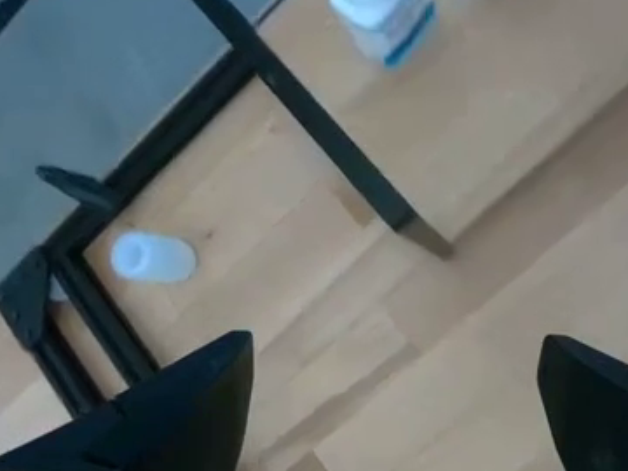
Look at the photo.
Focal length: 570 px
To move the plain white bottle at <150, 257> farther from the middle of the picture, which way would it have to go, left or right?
left
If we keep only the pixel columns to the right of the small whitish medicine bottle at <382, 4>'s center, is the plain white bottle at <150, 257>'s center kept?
no
